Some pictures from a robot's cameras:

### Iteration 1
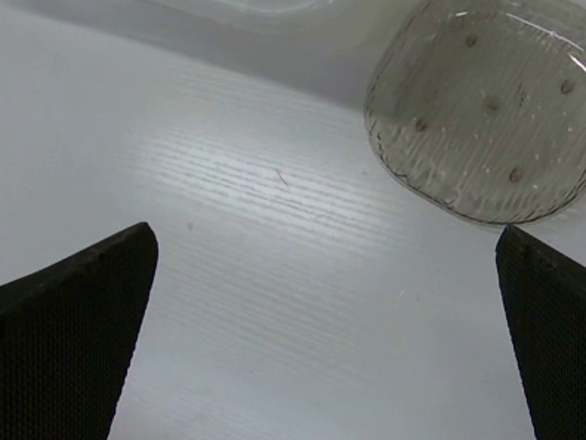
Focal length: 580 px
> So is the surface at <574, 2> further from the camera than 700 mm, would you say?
Nope.

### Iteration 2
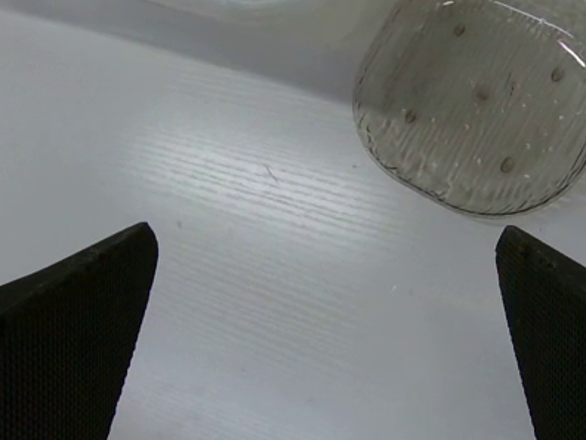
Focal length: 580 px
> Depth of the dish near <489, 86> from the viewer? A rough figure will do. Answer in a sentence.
It's 335 mm away.

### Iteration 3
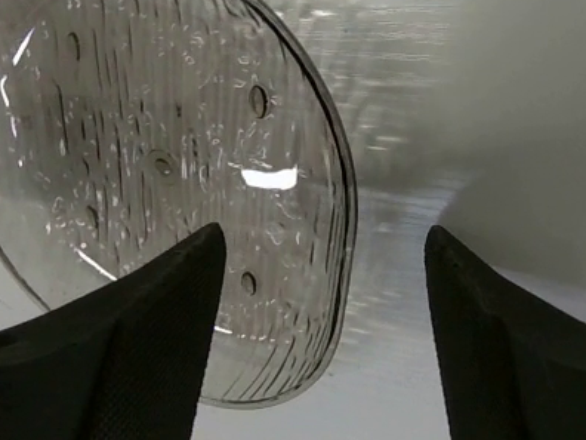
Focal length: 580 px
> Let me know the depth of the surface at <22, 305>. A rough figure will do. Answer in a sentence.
The camera is 270 mm from the surface at <22, 305>.

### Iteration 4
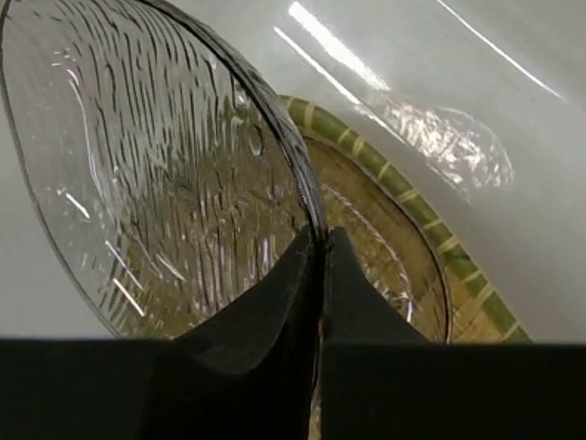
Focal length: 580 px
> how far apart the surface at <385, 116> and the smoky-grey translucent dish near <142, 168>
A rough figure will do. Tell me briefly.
roughly 141 mm
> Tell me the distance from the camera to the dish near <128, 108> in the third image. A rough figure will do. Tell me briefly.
179 mm.
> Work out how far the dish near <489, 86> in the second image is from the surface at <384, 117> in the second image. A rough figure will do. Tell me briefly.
About 66 mm, straight-line.
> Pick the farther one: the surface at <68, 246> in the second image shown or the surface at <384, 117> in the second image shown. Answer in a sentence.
The surface at <68, 246> in the second image shown is farther.
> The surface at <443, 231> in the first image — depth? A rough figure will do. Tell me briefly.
346 mm.
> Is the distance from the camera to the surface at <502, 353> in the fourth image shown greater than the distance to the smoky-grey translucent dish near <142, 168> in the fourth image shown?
Nope.
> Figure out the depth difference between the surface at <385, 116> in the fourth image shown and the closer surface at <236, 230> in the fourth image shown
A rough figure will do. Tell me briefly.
Approximately 114 mm.
